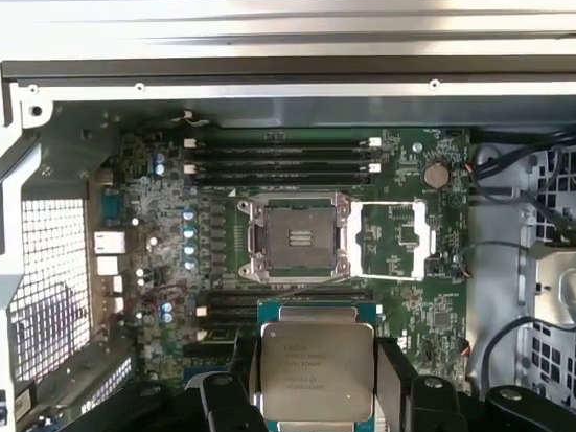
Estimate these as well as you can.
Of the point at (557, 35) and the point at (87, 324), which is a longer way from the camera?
the point at (87, 324)

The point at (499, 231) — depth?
36.8 cm

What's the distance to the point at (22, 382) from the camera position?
21.3 cm

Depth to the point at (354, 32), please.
19.3 cm

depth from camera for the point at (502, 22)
19.3 cm

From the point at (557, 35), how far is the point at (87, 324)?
34.2 cm

